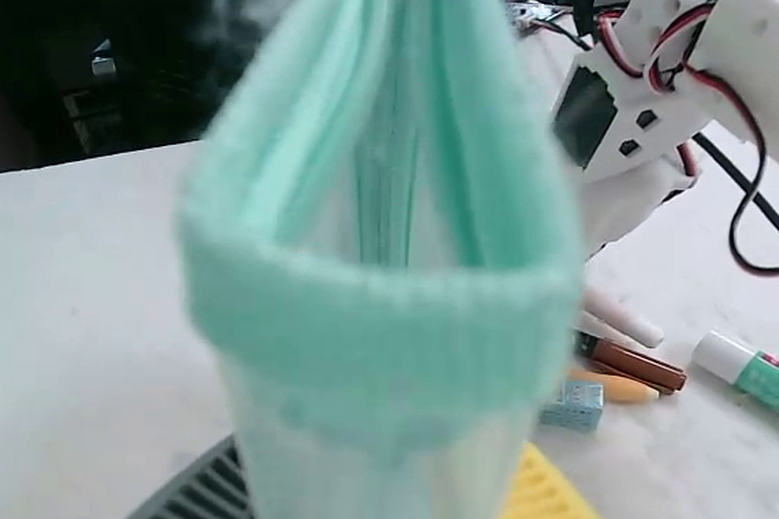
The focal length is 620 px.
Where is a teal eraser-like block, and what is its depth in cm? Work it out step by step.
Position in the image: (577, 407)
Endpoints: (554, 402), (601, 409)
Size in pixels = sqrt((601 - 554)**2 + (409 - 402)**2) = 48 px
Actual size ~ 2.0 cm
Distance from the camera = focal length * actual size / size in pixels = 620 * 2.0 / 48 = 25.8 cm
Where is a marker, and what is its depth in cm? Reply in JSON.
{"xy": [622, 389], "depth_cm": 28.3}
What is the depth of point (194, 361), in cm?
31.5
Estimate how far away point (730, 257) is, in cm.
35.2
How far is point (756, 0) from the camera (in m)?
0.174
